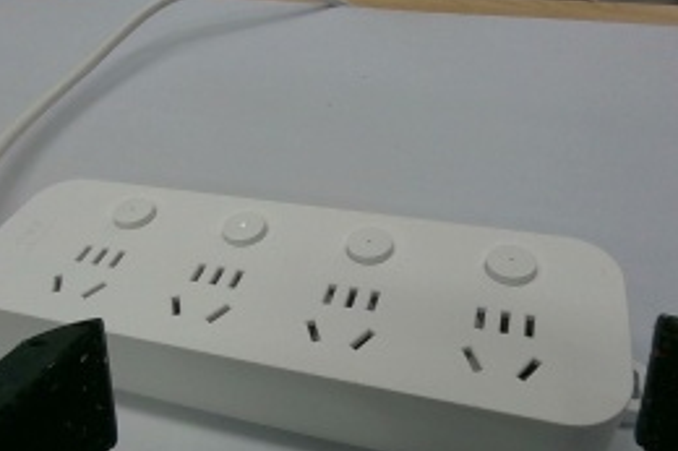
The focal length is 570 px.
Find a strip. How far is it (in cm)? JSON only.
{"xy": [301, 316], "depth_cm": 15.7}
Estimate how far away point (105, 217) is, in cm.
19.3
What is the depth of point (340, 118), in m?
0.282
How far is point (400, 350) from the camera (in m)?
0.146
